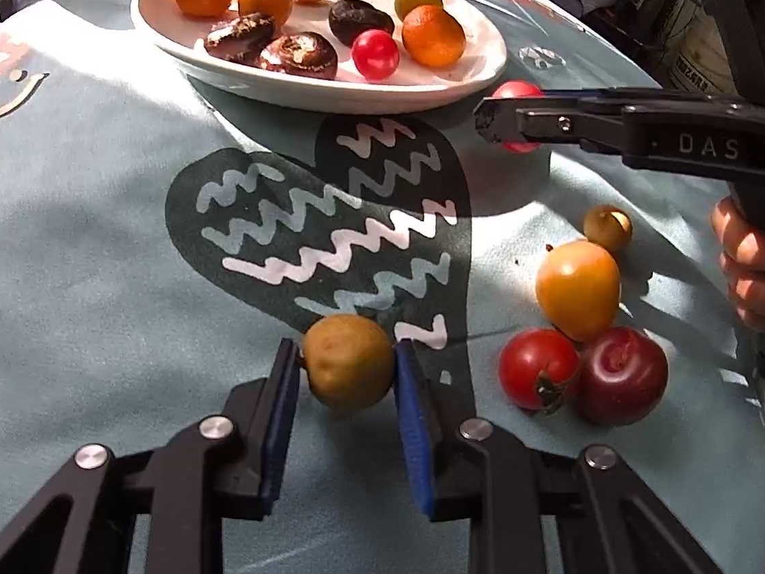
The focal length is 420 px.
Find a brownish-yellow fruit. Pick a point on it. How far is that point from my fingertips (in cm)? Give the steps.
Where the fingertips would meet: at (343, 352), depth ~ 13.1 cm
Brownish-yellow fruit: at (347, 361), depth ~ 11.0 cm
Ahead = object depth - fingertip depth = 11.0 - 13.1 = -2.1 cm
Right of the fingertips ~ 0.1 cm
Down from the fingertips ~ -0.3 cm
Total distance = sqrt(ahead**2 + right**2 + down**2) = sqrt((-2.1)**2 + 0.1**2 + (-0.3)**2) = 2.1 cm
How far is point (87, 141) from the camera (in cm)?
17.7
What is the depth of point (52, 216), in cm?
14.9
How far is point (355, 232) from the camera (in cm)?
17.5
